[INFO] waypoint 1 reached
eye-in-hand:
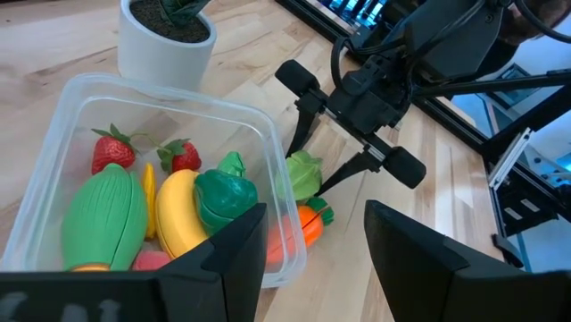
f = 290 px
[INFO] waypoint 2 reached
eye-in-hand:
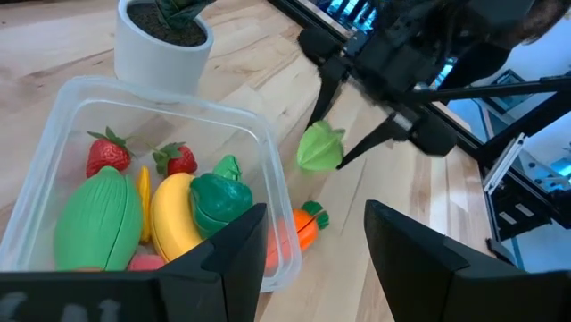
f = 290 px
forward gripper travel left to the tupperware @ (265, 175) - 148 mm
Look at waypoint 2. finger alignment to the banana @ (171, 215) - 99 mm left, 56 mm down
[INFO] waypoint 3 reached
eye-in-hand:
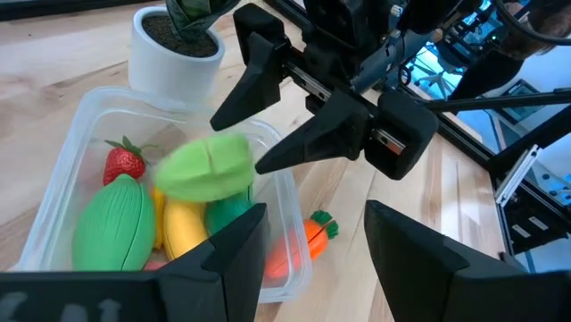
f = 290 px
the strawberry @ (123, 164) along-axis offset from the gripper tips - 122 mm
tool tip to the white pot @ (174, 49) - 262 mm
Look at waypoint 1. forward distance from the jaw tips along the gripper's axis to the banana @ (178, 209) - 99 mm
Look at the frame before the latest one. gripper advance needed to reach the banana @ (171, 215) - 96 mm
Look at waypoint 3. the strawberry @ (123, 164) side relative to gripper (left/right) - Left
